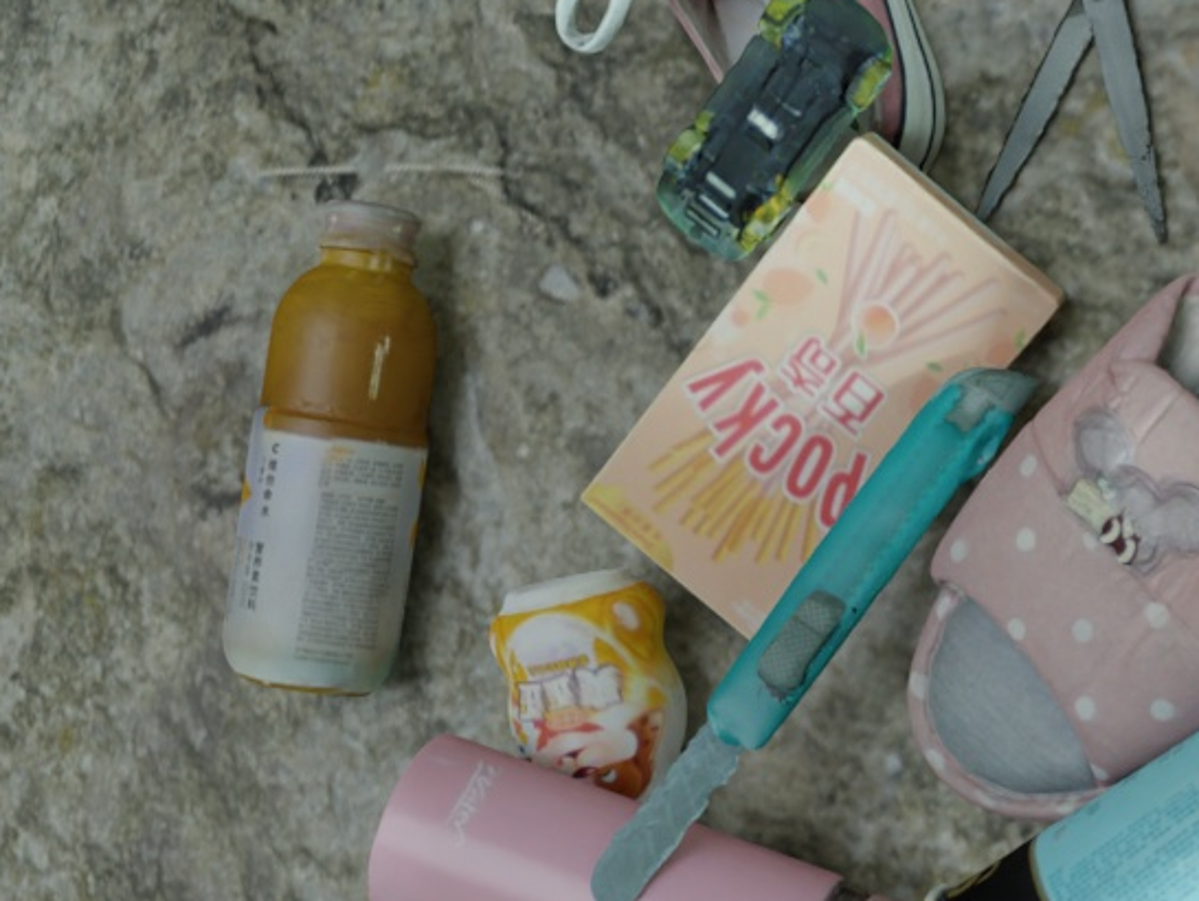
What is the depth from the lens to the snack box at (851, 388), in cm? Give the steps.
Edges: (963, 208), (662, 571)
Actual size across the view ≈ 15.6 cm
Size in pixels = √((963 - 662)² + (571 - 208)²) = 472 px
Focal length ≈ 2020 px
Distance from the camera = focal length × actual size / size in pixels = 2020 × 15.6 / 472 = 66.8 cm
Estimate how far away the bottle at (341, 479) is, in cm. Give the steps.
Edges: (372, 203), (306, 692)
Actual size across the view ≈ 19.3 cm
Size in pixels = √((372 - 306)² + (692 - 203)²) = 493 px
Distance from the camera = focal length × actual size / size in pixels = 2020 × 19.3 / 493 = 79.1 cm
